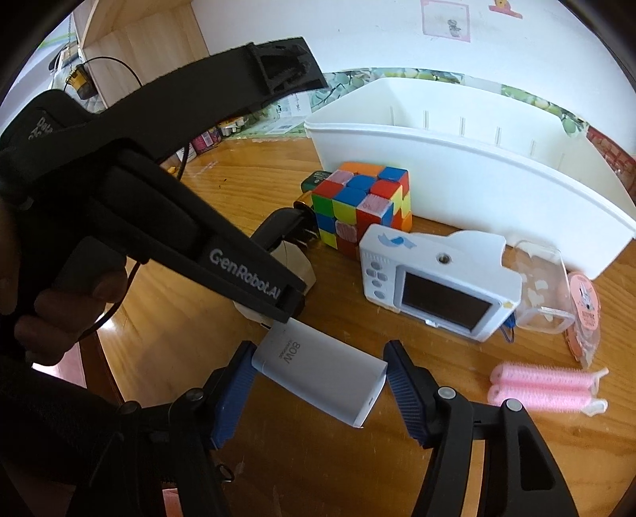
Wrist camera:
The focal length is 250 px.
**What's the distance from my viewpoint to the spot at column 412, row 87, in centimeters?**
26.2

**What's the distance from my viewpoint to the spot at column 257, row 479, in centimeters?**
11.0

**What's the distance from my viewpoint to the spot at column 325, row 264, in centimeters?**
19.5

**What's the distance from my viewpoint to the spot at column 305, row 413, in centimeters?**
13.2

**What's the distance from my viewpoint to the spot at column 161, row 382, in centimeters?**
16.1

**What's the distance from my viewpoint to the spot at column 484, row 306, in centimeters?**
10.2

